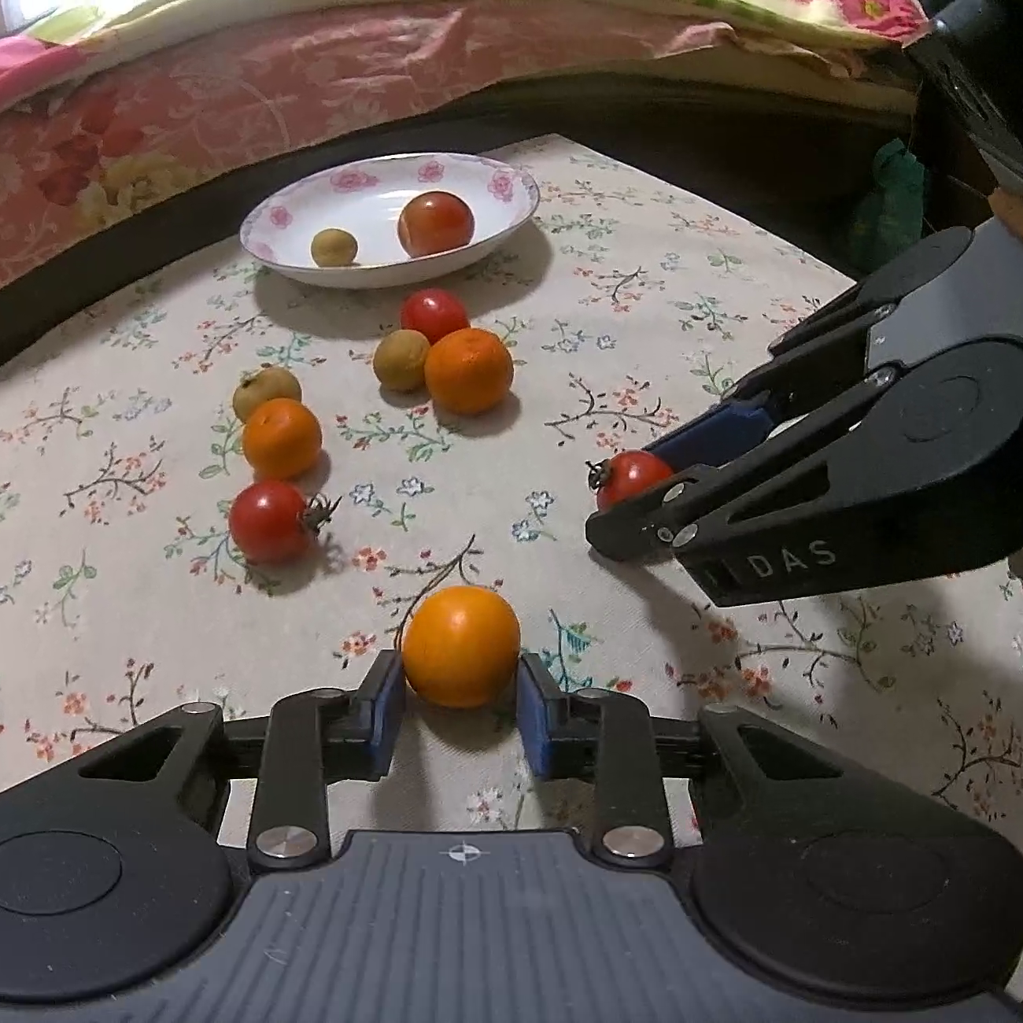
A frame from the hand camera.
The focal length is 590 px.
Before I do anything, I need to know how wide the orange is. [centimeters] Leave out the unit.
2.9
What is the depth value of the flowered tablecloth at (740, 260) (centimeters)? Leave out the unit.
30.2
